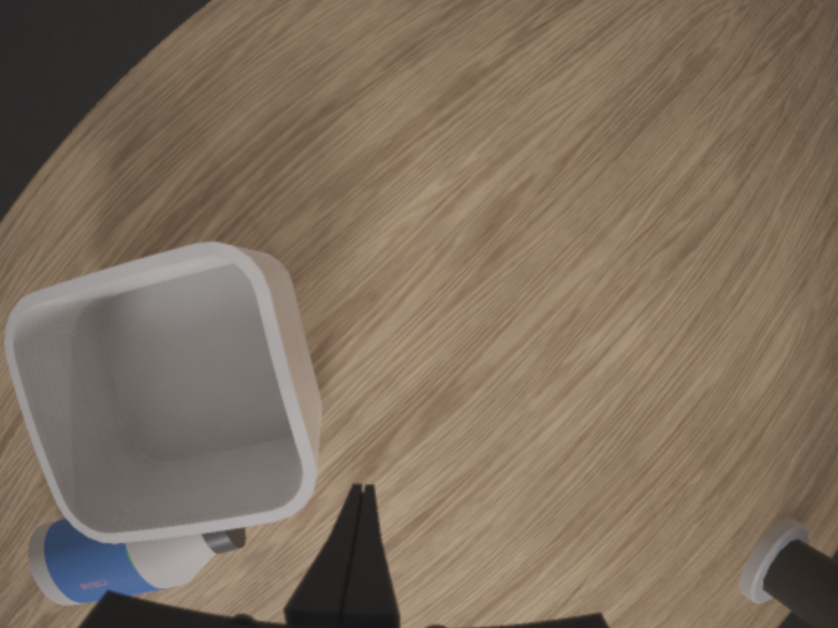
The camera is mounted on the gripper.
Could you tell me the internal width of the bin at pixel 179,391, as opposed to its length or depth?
about 9.5cm
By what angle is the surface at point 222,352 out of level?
about 0 degrees
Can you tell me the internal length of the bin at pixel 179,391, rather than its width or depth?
about 10.6cm
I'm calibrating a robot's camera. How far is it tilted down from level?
about 78 degrees
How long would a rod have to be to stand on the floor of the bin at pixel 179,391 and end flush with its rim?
about 8.0cm
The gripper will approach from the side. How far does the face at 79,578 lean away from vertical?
about 88 degrees
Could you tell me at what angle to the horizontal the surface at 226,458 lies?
about 90 degrees
